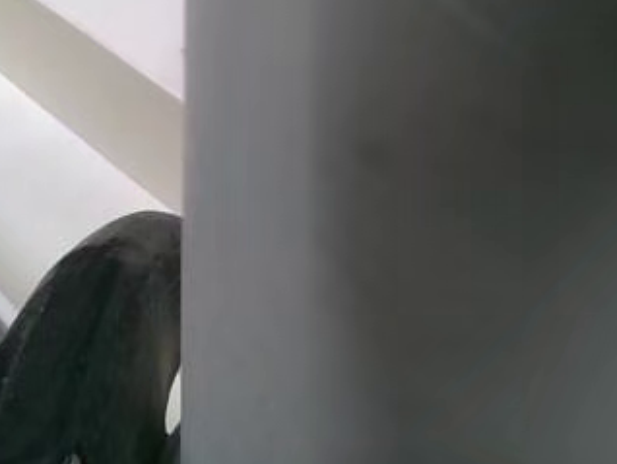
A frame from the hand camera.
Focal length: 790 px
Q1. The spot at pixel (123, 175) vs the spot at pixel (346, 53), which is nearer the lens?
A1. The spot at pixel (346, 53), by the look of it.

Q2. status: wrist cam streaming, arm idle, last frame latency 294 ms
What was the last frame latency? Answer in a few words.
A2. 294 ms

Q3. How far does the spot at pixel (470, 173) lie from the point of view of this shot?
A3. The spot at pixel (470, 173) sits about 5.2 cm away.

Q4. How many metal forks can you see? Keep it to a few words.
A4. None visible

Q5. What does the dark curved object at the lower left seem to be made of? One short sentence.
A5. Can't say for sure, but it could be dark plastic or rubber.

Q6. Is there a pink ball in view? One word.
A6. No

